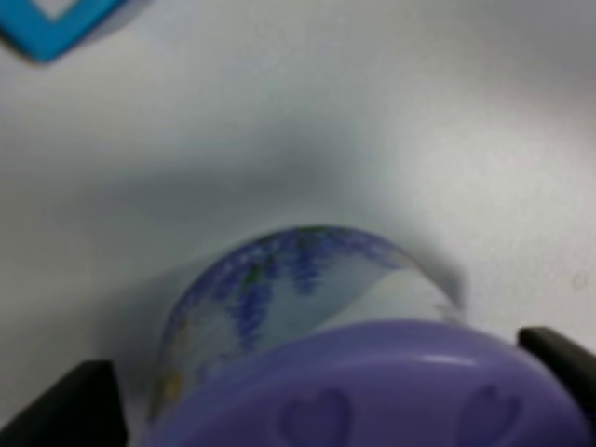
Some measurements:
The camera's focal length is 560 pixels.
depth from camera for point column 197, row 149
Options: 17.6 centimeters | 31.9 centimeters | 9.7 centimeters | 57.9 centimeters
9.7 centimeters
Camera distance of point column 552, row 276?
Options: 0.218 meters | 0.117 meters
0.117 meters
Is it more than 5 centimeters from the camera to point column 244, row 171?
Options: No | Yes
Yes
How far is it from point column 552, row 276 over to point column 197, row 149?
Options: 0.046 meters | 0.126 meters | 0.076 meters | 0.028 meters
0.076 meters
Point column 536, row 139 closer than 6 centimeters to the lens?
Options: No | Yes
No
